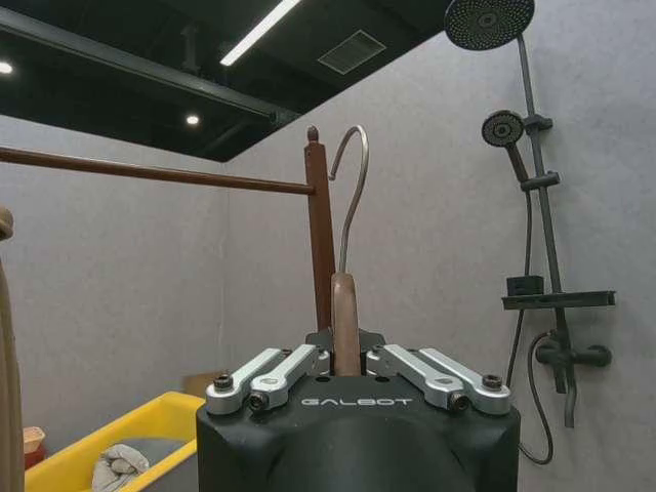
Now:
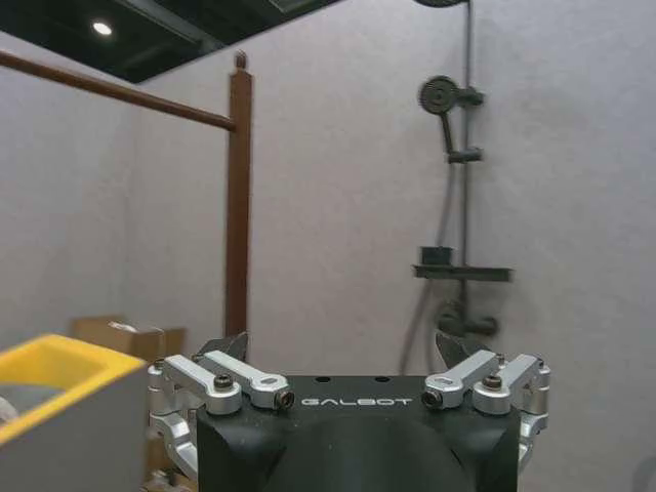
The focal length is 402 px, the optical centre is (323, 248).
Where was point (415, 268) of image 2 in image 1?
[504, 300]
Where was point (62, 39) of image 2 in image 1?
[161, 134]
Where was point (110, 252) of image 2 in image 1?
[212, 313]
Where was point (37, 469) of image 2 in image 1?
out of view
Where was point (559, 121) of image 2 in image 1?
[639, 132]
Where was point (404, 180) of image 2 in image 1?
[480, 214]
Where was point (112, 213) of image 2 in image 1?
[212, 278]
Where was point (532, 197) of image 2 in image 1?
[623, 213]
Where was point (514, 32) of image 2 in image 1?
[572, 54]
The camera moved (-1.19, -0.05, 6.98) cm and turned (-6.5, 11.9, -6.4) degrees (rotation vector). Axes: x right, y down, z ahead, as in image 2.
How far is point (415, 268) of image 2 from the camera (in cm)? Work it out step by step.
Match in image 1: (504, 300)
Lens distortion: small
Without the rotation = (504, 300) rotated by (6.5, -11.9, 6.4) degrees = (406, 266)
Disparity in x = 406 - 415 = -9 px, too small to triangulate
Depth by eye: about 125.3 cm
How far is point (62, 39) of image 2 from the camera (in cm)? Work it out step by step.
Match in image 1: (161, 134)
Lens distortion: small
Without the rotation = (161, 134) rotated by (6.5, -11.9, 6.4) degrees = (62, 40)
Disparity in y = 40 - 39 = 1 px, too small to triangulate
Depth by eye: about 509.0 cm
